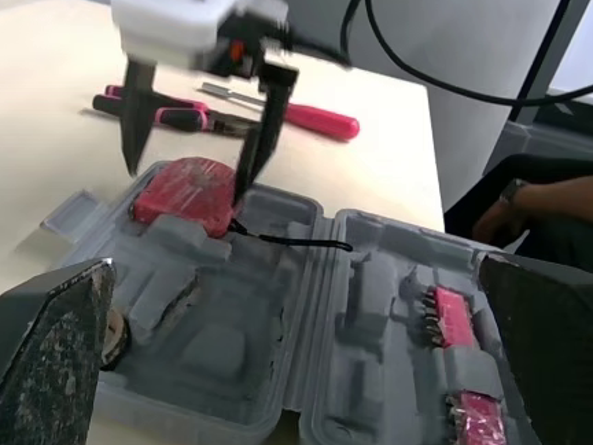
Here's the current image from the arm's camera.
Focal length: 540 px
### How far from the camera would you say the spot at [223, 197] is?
About 0.332 meters

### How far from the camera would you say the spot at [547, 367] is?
About 0.085 meters

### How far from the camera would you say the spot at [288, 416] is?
About 0.225 meters

